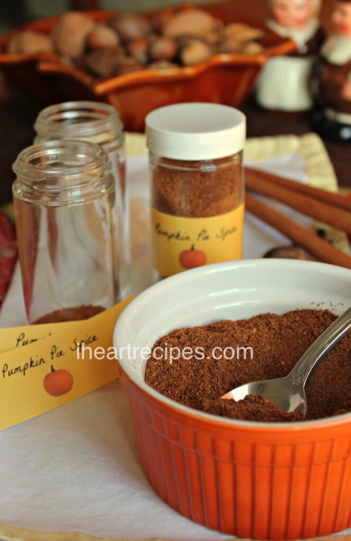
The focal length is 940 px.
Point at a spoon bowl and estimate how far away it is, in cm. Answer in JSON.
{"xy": [274, 393], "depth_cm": 38.7}
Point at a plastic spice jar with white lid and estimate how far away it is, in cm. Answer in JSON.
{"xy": [196, 185], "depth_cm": 44.8}
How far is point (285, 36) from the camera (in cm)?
67.0
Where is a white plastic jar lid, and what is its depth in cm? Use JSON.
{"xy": [195, 131], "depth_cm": 43.4}
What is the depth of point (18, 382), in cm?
41.3
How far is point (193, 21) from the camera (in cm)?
67.4
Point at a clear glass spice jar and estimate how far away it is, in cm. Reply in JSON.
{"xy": [107, 138], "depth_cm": 49.9}
